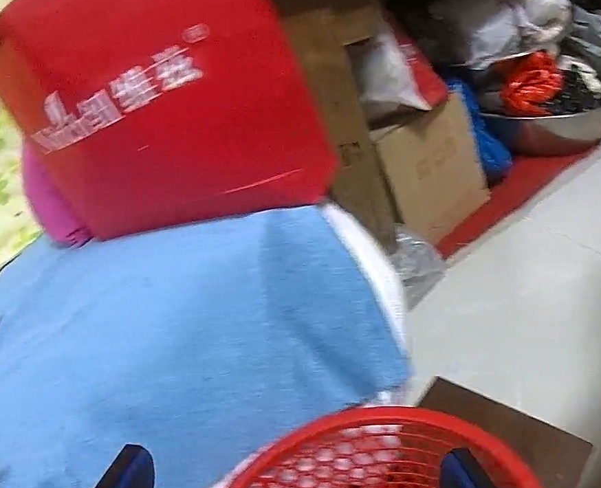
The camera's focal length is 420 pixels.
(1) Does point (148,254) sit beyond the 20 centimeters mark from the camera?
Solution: Yes.
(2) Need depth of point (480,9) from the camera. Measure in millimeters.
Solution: Approx. 867 millimeters.
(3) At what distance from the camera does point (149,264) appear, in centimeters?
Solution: Approx. 43.7 centimeters.
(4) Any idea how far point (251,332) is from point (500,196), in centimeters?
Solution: Approx. 92.3 centimeters.
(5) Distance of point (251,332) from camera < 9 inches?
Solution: No.
